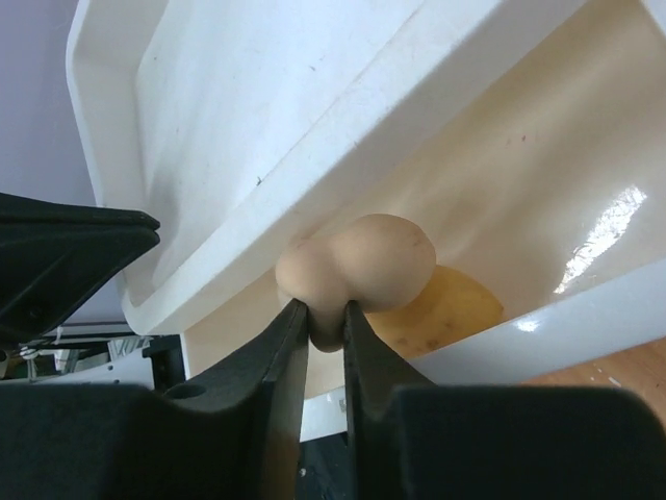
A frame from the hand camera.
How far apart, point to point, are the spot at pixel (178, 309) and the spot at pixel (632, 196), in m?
approx. 0.184 metres

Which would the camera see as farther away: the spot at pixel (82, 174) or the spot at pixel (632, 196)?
the spot at pixel (82, 174)

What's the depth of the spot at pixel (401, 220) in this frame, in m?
approx. 0.147 metres

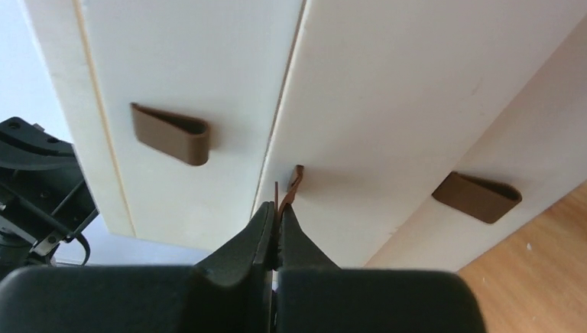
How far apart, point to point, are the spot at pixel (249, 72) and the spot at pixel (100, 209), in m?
approx. 0.148 metres

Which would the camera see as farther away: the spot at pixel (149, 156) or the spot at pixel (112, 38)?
the spot at pixel (149, 156)

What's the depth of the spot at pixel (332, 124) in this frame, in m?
approx. 0.128 metres

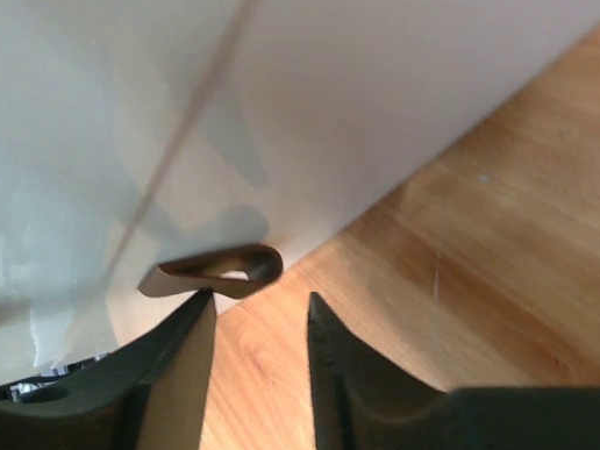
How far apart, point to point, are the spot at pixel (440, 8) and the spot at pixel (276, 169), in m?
approx. 0.041 metres

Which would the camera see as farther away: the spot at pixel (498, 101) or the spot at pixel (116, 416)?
the spot at pixel (498, 101)

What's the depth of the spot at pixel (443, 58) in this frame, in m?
approx. 0.087 metres

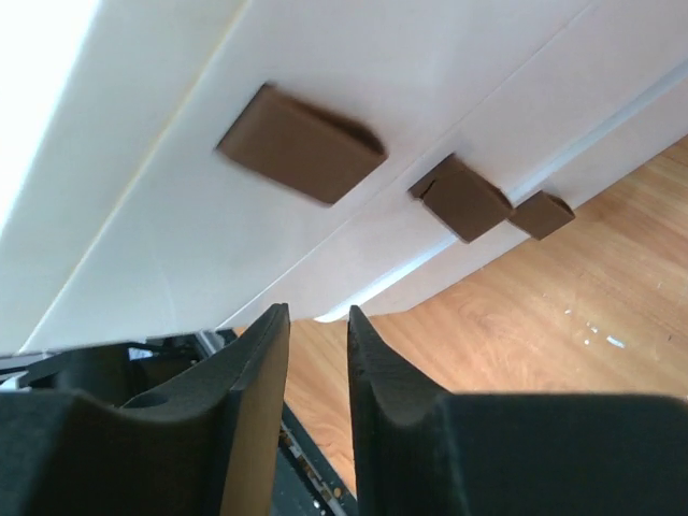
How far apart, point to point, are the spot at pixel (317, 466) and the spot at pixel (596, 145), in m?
approx. 0.314 metres

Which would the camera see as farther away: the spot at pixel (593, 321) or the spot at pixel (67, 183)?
the spot at pixel (593, 321)

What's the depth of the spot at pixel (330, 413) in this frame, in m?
approx. 0.366 metres

